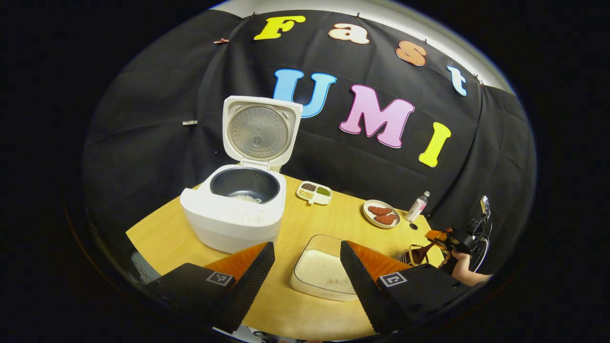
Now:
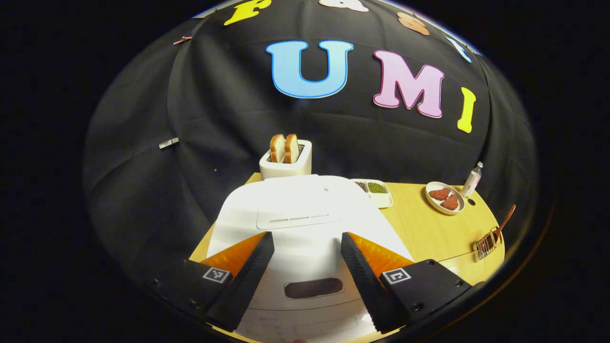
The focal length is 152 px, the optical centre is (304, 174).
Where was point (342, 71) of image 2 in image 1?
[321, 100]
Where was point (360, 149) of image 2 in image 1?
[320, 161]
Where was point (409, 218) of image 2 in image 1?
[335, 215]
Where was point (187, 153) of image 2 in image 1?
[200, 134]
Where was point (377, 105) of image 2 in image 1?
[341, 130]
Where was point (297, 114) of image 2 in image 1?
hidden
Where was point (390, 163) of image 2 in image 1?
[343, 176]
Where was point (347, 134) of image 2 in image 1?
[313, 148]
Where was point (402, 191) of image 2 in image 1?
[344, 200]
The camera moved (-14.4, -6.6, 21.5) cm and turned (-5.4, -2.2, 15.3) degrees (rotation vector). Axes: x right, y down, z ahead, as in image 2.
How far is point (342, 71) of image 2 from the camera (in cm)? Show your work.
Match in image 1: (321, 100)
Lens distortion: too large to triangulate
Depth ≈ 41.6 cm
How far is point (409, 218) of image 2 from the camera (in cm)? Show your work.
Match in image 1: (335, 215)
Lens distortion: too large to triangulate
Depth ≈ 37.4 cm
